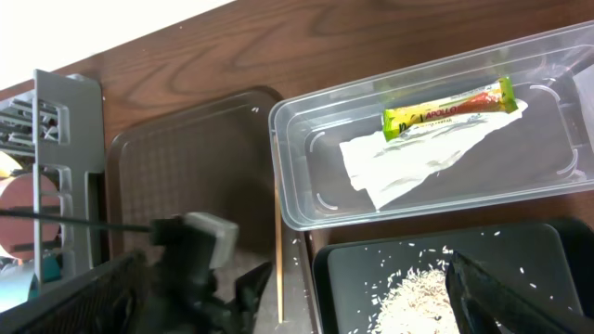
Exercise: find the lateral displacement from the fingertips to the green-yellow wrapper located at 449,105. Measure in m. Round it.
right: 0.17 m

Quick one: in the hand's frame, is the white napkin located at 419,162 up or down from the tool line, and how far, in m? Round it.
down: 0.07 m

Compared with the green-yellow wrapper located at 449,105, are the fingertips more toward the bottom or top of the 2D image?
bottom

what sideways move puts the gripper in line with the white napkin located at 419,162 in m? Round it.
right: 0.14 m

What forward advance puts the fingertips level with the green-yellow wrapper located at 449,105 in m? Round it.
approx. 0.25 m

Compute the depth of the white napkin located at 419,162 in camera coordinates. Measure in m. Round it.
approx. 0.34 m

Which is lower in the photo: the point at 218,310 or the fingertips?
the point at 218,310

